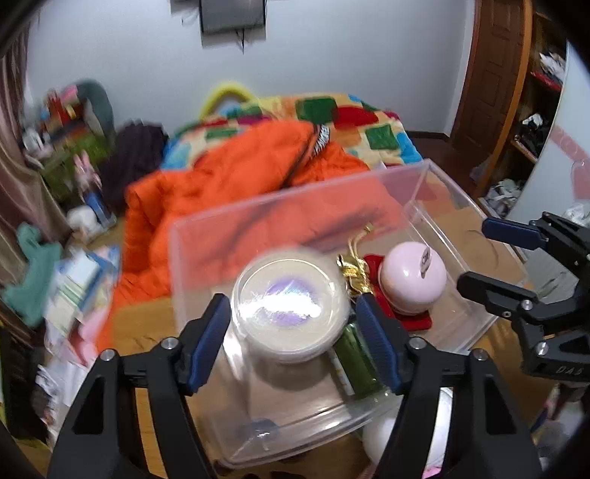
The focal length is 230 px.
<question>Which sits closer to the camera, the spot at (193, 216) or the spot at (288, 160), in this frame? Answer in a sentence.</question>
<answer>It looks like the spot at (193, 216) is nearer.</answer>
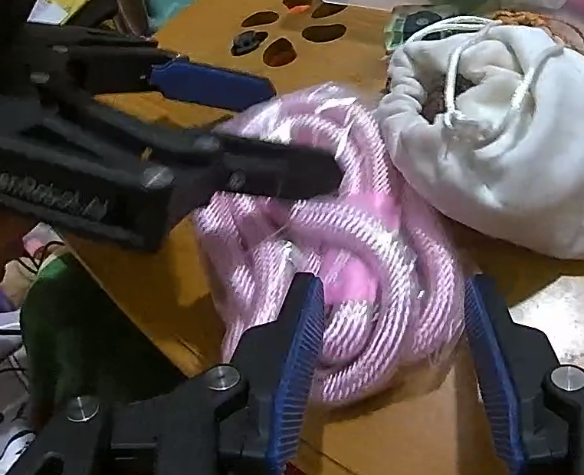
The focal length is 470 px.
<question>Which sits closer to the camera, the spot at (132, 74) or the spot at (365, 112), in this frame? Answer in a sentence.</question>
<answer>It looks like the spot at (365, 112) is nearer.</answer>
